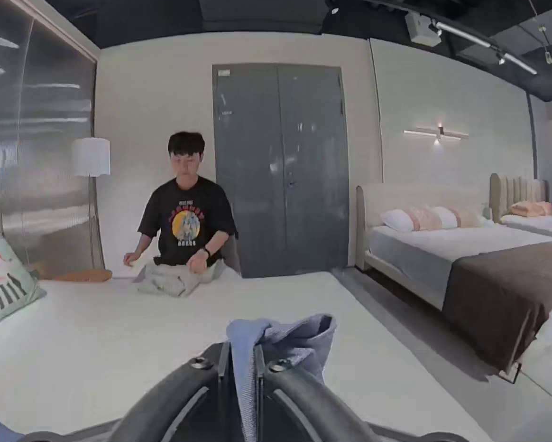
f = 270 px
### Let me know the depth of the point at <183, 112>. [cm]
It's about 259.7cm away.

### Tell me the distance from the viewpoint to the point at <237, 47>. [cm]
The camera is 258.4cm from the point at <237, 47>.

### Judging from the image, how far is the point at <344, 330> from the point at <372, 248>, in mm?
It comes to 2071mm.

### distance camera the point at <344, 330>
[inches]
About 31.3in.

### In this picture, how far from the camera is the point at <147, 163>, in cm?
About 258.9cm from the camera.

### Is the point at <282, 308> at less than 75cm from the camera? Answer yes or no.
no

